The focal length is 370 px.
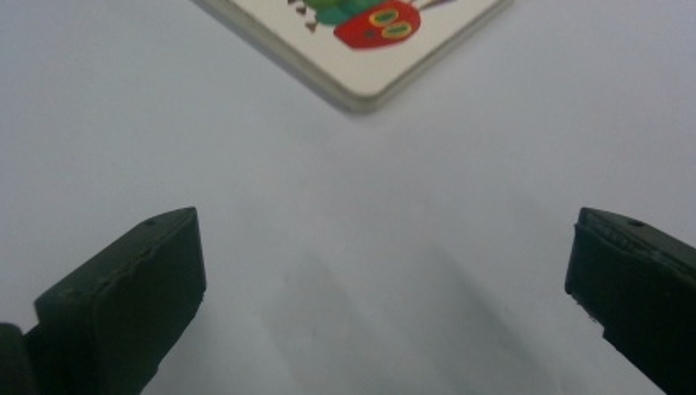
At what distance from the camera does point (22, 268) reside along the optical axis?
12.4 cm

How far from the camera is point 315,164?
147 mm

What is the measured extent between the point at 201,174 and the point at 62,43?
0.107 metres

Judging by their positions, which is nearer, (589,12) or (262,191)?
(262,191)

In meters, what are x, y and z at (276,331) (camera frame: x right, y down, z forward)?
(-0.023, 0.042, 0.117)

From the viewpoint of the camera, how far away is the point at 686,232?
139mm

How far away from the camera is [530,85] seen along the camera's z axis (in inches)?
6.76

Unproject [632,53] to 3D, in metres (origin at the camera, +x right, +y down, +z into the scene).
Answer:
(0.144, -0.073, 0.185)

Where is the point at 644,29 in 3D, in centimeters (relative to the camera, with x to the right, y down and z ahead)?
(15.8, -9.0, 19.4)

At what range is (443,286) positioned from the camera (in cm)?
12.6

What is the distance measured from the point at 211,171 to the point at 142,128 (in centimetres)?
3.8

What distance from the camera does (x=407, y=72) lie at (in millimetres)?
172

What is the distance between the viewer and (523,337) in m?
0.119

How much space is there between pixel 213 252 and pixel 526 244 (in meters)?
0.112

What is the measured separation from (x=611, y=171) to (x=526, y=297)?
71mm

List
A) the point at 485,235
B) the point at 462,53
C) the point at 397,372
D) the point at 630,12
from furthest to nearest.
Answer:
the point at 630,12 → the point at 462,53 → the point at 485,235 → the point at 397,372

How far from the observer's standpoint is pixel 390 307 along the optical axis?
0.122m

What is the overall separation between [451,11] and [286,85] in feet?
0.331

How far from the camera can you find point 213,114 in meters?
0.157

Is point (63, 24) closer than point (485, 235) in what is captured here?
No

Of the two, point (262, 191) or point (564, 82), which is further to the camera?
point (564, 82)

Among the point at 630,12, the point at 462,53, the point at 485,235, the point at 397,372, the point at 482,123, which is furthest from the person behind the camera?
the point at 630,12

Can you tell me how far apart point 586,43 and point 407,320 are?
0.563 feet
